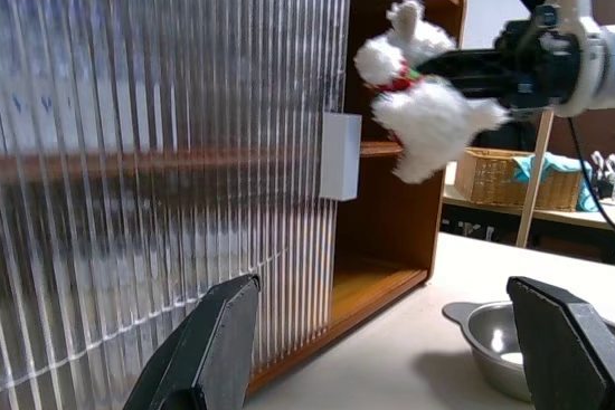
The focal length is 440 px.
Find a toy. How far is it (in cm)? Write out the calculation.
Position in the image: (427, 115)
Endpoints: (372, 38), (459, 155)
Size in the image = √((459 - 372)² + (155 - 38)²) = 146 px
Physical size ≈ 10.6 cm
Depth = focal length × physical size / size in the image = 440 × 10.6 / 146 = 31.9 cm
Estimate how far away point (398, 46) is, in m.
0.33
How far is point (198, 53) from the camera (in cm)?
21.5
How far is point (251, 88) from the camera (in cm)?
24.7
